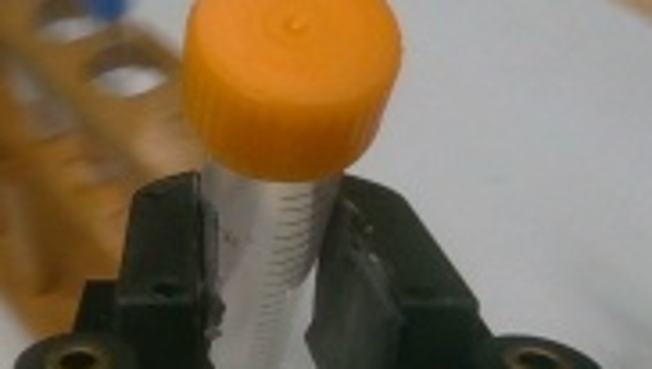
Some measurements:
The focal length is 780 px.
does the spot at pixel [259, 127] sit closer to the lens than the spot at pixel [59, 87] does

yep

Work out how far the spot at pixel [259, 127] is from the spot at pixel [560, 295]. Use centimeters. Just the number.

25.5

Tell me how far into the scene the orange-capped tube seen at [270, 202] sits, measured from the camera. Use centimeters. Just the number.

7.8

I'd like the distance from the camera to the spot at pixel [471, 223]. Use centimeters. Just the number.

31.2

